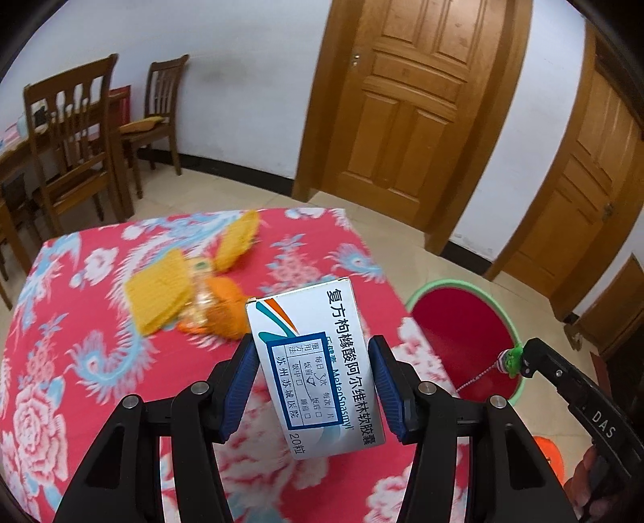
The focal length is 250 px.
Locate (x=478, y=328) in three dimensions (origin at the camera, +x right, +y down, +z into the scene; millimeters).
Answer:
(320, 104, 408)

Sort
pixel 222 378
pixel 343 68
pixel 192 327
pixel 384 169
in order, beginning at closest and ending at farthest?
pixel 222 378
pixel 192 327
pixel 343 68
pixel 384 169

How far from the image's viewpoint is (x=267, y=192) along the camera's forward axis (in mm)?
1544

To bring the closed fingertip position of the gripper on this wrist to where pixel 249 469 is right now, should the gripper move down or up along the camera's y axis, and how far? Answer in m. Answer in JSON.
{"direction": "down", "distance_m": 0.121}

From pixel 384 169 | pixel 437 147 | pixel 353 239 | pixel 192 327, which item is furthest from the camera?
pixel 384 169

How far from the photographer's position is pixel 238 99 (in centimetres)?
119.4

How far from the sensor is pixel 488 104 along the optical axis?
833mm

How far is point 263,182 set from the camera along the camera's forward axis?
60.53 inches

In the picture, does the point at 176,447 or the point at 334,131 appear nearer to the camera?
the point at 176,447

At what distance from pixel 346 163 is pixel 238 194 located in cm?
71.7

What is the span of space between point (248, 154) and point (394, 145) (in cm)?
92.0

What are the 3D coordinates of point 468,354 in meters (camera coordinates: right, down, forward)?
(0.325, 0.169, 0.441)

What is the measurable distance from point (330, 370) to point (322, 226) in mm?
315

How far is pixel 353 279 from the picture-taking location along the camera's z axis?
32.4cm

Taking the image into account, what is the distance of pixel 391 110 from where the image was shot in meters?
1.155

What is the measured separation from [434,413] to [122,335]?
27.9 centimetres

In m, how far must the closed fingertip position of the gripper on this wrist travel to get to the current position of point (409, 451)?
0.164

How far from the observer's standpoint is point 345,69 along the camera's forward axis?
1.055 meters

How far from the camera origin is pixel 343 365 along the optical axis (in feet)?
0.351

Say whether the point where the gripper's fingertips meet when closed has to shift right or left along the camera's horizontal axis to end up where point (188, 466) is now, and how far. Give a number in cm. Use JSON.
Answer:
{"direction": "left", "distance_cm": 3.2}

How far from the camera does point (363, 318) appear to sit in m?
0.281

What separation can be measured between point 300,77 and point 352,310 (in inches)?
55.80

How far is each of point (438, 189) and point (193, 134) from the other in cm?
171.9

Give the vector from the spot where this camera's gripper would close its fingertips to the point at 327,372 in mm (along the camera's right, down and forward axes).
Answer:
(5, 9, -24)

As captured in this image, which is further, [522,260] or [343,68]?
[522,260]

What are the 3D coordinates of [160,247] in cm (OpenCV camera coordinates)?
(-21.6, -3.9, 29.7)

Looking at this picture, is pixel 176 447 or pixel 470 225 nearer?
pixel 176 447
